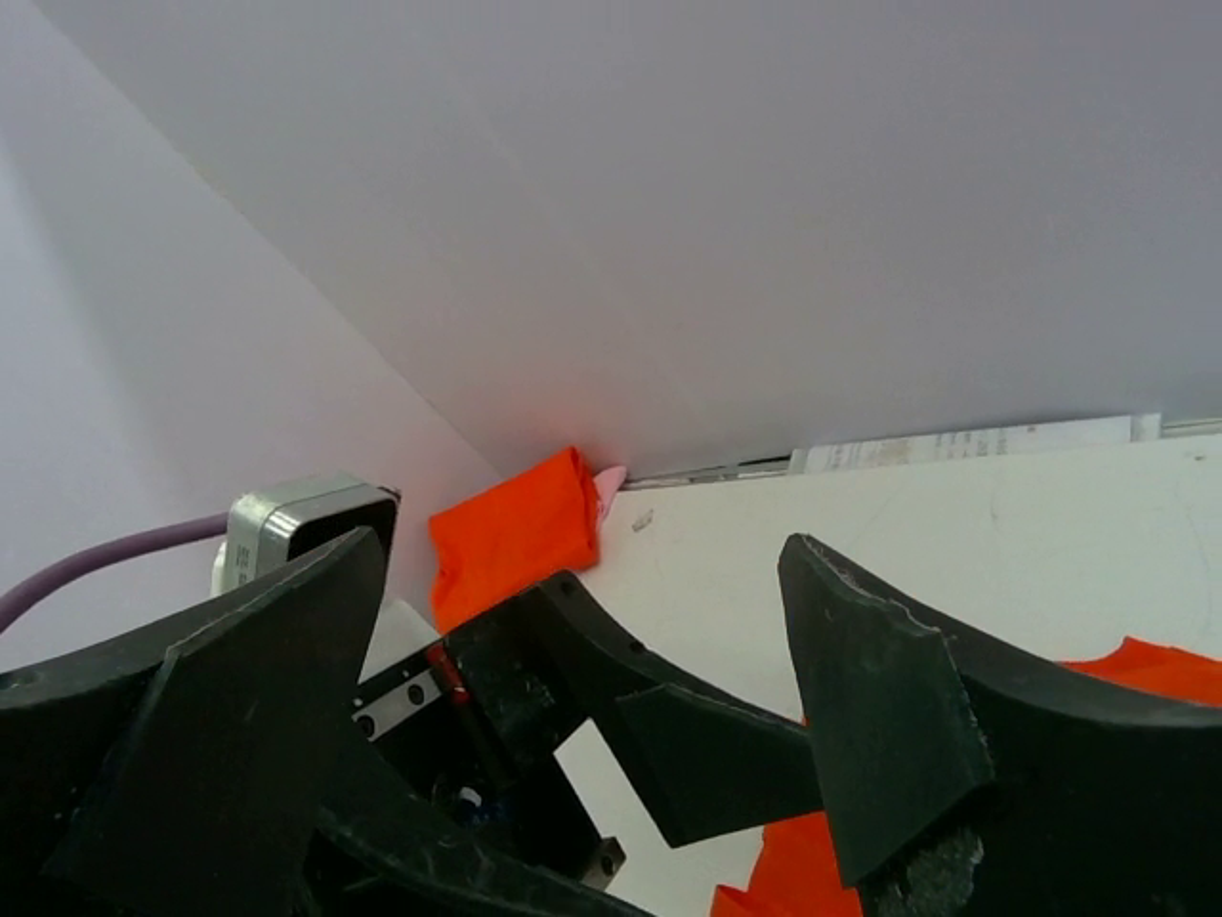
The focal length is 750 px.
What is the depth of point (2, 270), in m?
0.705
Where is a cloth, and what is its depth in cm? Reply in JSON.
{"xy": [527, 530], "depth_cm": 89.7}
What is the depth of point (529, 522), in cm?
90.3
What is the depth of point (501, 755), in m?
0.225
